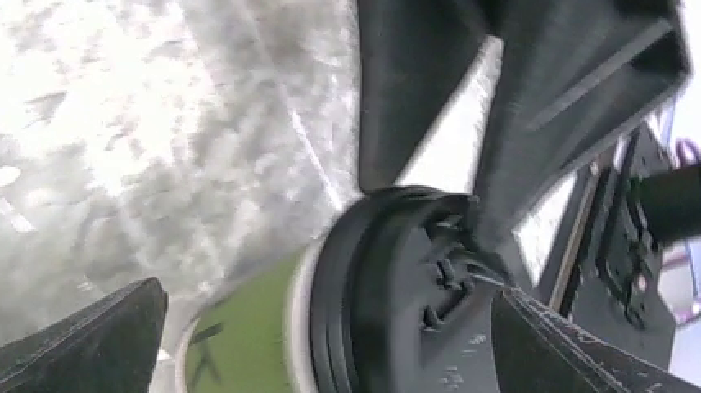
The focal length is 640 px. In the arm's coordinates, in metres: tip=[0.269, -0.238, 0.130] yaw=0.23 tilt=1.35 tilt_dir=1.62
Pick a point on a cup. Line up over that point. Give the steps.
Cup: at (257, 375)
Where the gripper would land: (126, 369)
Offset right in the image ≈ 0.014 m
Offset up in the image ≈ -0.009 m
Image right, in the arm's axes = (cos(yaw), sin(yaw)) = (cos(0.23), sin(0.23)) = (0.974, 0.228)
Image up, in the arm's axes = (-sin(yaw), cos(yaw)) = (-0.228, 0.974)
Move = offset right × image right + offset up × image up = 0.014 × (0.974, 0.228) + (-0.009) × (-0.228, 0.974) = (0.016, -0.006) m
New position = tip + move = (0.269, -0.238) + (0.016, -0.006) = (0.285, -0.244) m
Distance to move = √(0.016² + (-0.006)²) = 0.017 m
Lined up before moving (within 0.02 m)? 0.017 < 0.02, so yes
